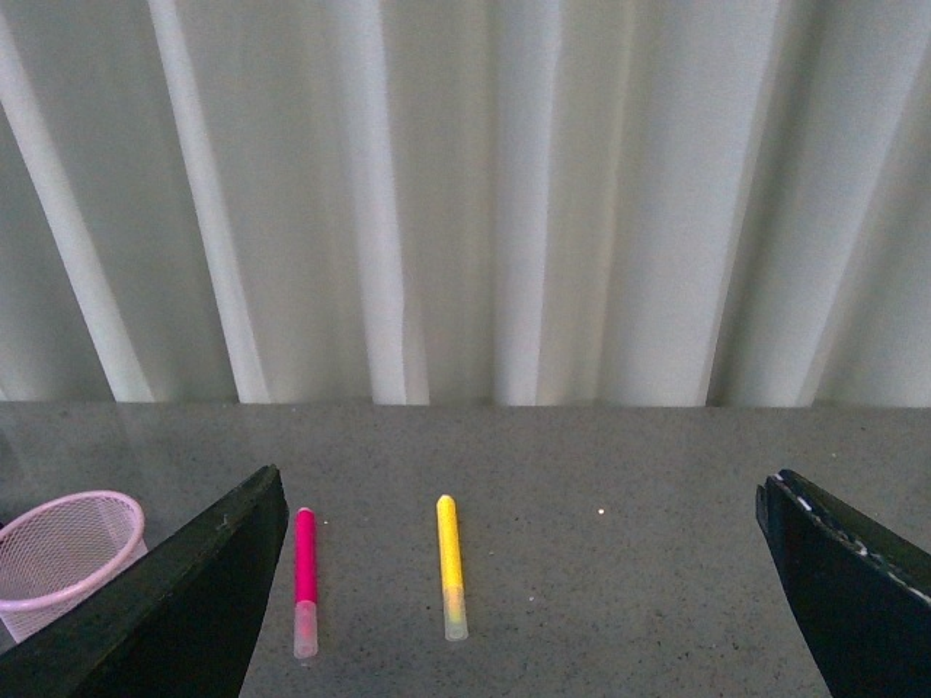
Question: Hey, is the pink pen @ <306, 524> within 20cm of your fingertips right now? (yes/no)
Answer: no

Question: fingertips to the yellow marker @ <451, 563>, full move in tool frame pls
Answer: left by 2.0cm, then down by 29.3cm, then forward by 23.1cm

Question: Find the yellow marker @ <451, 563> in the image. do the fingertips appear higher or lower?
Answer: higher

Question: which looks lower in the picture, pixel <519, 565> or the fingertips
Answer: pixel <519, 565>

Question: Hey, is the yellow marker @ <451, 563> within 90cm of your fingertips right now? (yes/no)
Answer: yes

